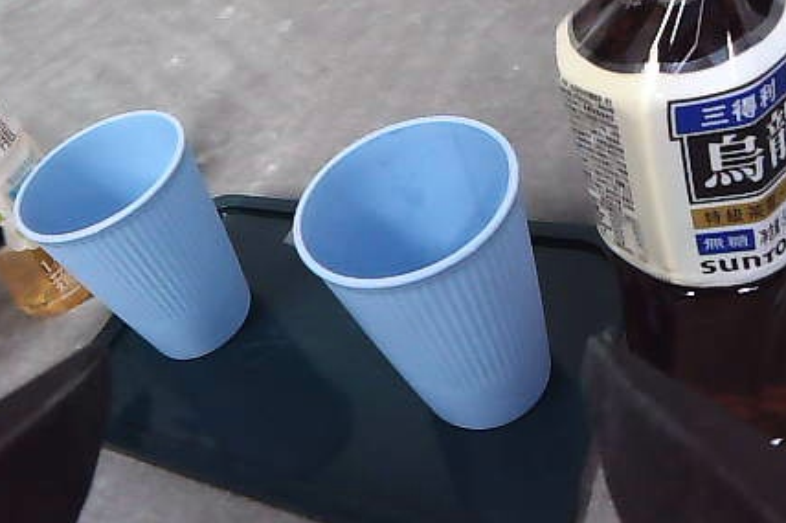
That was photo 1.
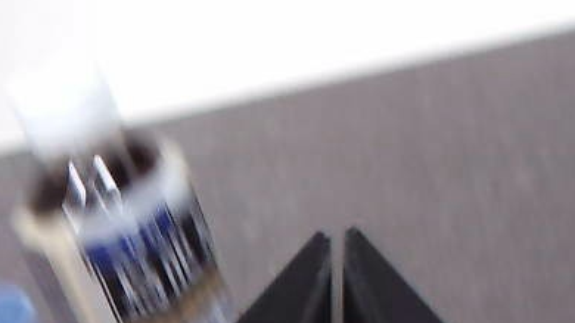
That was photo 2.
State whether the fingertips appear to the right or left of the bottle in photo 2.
Right.
